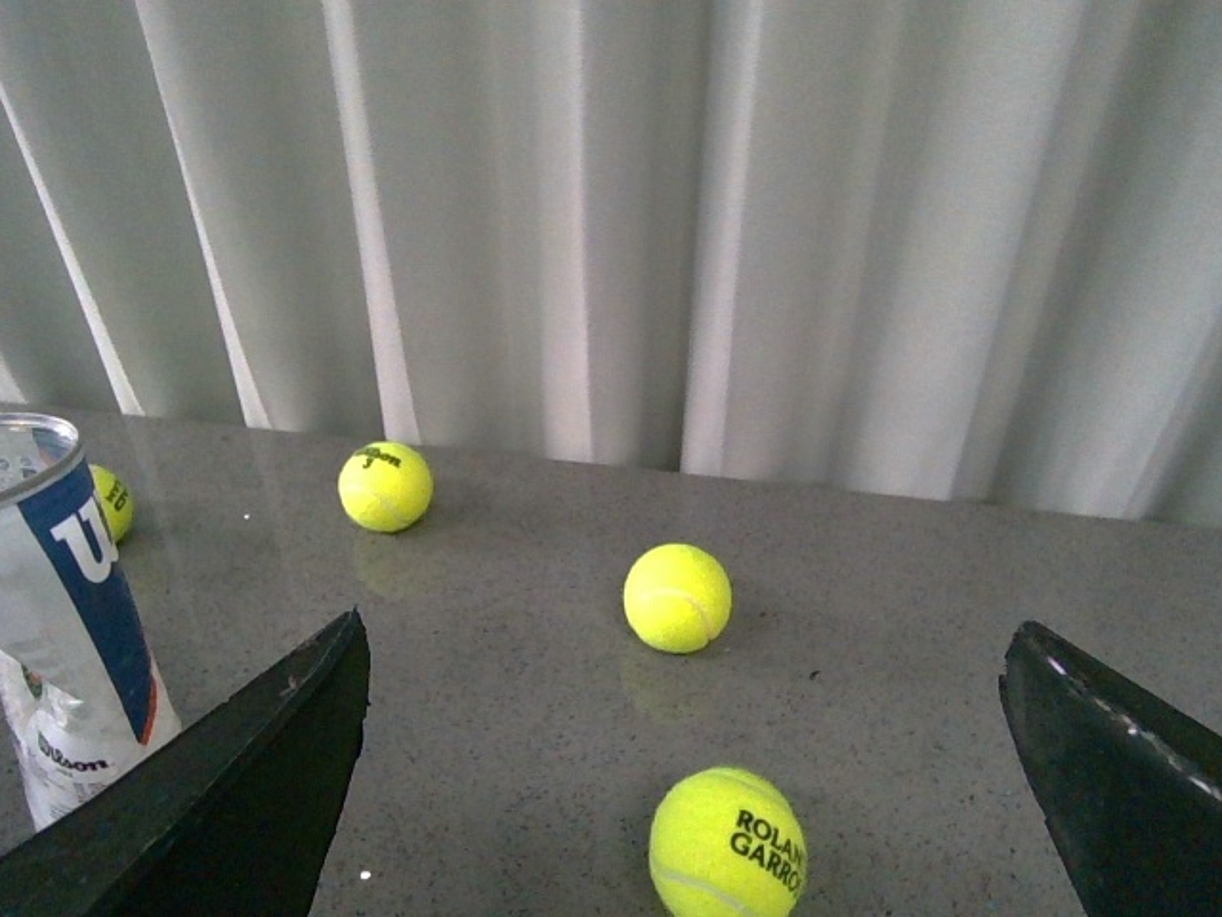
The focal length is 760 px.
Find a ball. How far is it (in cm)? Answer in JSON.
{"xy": [728, 849], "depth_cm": 31.3}
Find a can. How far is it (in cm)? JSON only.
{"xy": [86, 702], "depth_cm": 28.4}
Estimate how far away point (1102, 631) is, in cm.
51.5
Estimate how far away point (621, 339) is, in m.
0.629
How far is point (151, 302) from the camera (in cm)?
69.5
